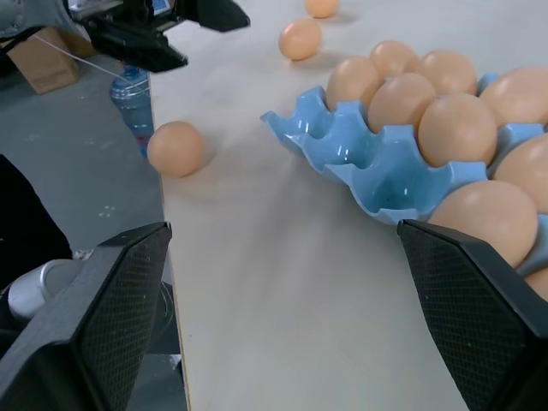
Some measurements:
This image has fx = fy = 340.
Let me know the depth of the spot at [363, 104].
Options: 240 millimetres | 889 millimetres | 125 millimetres | 462 millimetres
240 millimetres
Let me know the depth of the spot at [488, 359].
Options: 63 millimetres | 33 millimetres | 120 millimetres | 18 millimetres
63 millimetres
Let me know the depth of the spot at [130, 242].
Options: 77 millimetres | 23 millimetres | 35 millimetres | 52 millimetres
77 millimetres
Let me know the depth of the spot at [306, 32].
Options: 190 millimetres | 383 millimetres
383 millimetres
